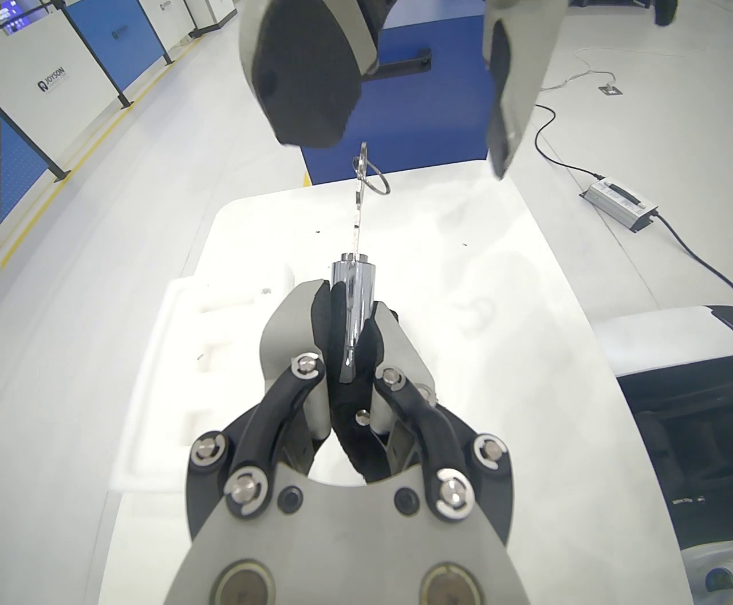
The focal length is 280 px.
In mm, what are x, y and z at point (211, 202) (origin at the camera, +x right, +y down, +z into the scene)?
(-864, -650, 1668)

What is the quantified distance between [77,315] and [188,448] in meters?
1.654

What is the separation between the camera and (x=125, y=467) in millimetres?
294

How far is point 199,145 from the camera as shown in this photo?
6.927ft

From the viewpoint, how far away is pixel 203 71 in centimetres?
319.2

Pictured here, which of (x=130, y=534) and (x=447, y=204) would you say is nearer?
(x=130, y=534)

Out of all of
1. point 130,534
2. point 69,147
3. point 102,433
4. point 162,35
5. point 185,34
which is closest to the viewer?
point 130,534

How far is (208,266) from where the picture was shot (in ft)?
1.670

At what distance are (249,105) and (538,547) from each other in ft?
10.152

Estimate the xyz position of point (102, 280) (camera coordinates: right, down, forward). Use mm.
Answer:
(-1395, -154, 1476)

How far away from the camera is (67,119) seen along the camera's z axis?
242.5 cm

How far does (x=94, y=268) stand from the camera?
154.9 cm

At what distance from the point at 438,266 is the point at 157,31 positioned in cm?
562.3

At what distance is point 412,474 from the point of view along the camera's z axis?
0.214 feet

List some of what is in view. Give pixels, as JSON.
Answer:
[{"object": "ring", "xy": [377, 180]}, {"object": "key", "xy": [358, 207]}]

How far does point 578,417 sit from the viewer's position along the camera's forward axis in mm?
282

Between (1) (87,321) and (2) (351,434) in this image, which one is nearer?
(2) (351,434)

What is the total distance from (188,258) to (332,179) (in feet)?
3.754
